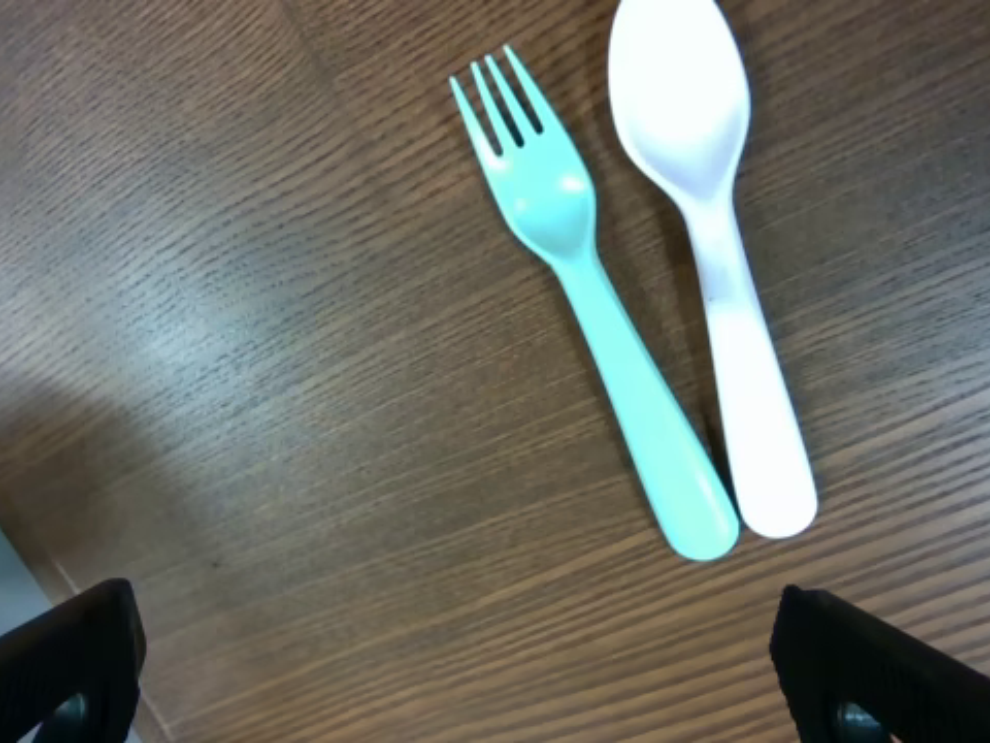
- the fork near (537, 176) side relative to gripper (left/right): right
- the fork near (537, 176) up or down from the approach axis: up
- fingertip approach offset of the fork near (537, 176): 11.3 centimeters
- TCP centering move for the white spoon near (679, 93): 5.1 centimeters to the right and 6.4 centimeters up
